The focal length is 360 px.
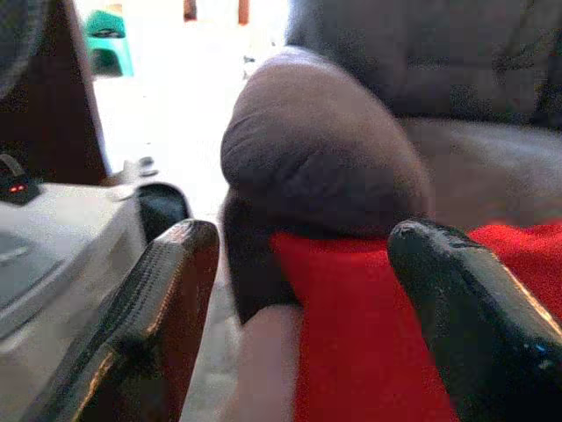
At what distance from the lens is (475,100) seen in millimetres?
849

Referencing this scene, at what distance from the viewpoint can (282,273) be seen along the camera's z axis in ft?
1.431

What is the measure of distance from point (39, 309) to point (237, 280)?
239mm

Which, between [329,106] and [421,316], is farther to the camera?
[329,106]

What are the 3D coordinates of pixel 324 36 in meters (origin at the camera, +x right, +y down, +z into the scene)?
(0.090, -0.381, 0.784)

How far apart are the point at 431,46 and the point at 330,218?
2.153 feet

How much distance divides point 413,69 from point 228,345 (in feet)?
2.517

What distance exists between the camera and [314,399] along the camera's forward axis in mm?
368

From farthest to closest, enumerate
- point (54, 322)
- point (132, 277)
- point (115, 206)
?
point (115, 206)
point (54, 322)
point (132, 277)

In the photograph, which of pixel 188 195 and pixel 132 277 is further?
pixel 188 195

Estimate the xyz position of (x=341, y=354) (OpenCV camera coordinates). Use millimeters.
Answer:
(57, 146, 353)

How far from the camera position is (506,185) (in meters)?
0.539

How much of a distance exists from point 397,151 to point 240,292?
0.938 feet

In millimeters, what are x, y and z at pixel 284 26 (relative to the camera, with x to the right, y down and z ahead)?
(1, -422, 821)

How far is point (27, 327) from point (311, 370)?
32.8cm

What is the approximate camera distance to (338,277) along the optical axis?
355 mm

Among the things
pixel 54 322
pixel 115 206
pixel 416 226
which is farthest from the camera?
pixel 115 206

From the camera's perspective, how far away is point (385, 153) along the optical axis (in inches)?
15.04

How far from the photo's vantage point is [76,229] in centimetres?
49.9

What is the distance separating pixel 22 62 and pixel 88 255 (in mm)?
254

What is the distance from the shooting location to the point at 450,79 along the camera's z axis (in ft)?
2.740

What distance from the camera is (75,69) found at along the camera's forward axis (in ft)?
2.968
